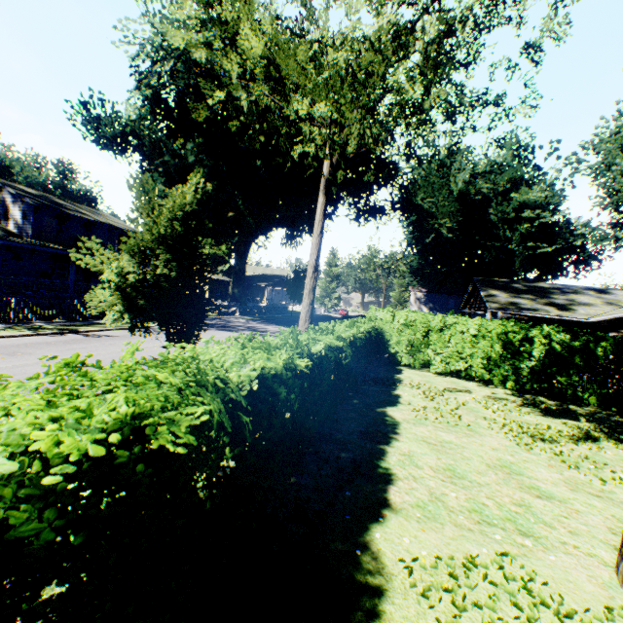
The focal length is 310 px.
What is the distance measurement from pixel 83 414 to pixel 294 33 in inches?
930

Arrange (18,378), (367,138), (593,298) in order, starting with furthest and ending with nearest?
(593,298), (367,138), (18,378)

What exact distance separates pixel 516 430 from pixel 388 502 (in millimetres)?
5781

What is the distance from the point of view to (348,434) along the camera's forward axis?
23.3ft

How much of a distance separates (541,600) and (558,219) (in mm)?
43723

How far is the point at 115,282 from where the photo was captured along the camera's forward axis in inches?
247

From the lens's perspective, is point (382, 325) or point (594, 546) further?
point (382, 325)

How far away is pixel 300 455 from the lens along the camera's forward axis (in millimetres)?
5039

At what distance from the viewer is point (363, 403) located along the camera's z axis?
9.50m

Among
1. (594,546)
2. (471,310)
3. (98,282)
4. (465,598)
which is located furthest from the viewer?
(98,282)

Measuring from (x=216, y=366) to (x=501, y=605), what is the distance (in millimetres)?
3903

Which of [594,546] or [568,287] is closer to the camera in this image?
[594,546]

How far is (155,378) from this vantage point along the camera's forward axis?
266 centimetres

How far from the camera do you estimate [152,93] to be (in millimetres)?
25078

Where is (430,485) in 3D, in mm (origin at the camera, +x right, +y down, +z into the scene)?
(2074, 3022, 5418)

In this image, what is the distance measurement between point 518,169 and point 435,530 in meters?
43.8

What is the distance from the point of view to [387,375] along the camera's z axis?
13.9 m

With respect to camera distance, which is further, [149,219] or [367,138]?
[367,138]

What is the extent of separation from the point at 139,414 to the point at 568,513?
6633 mm

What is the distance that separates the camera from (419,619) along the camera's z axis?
9.94ft

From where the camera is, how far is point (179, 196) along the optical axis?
6.36 metres

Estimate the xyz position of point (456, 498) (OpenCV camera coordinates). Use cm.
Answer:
(237, 307, 510)

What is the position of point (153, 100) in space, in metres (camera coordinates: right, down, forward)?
(-12.95, -17.25, 25.50)
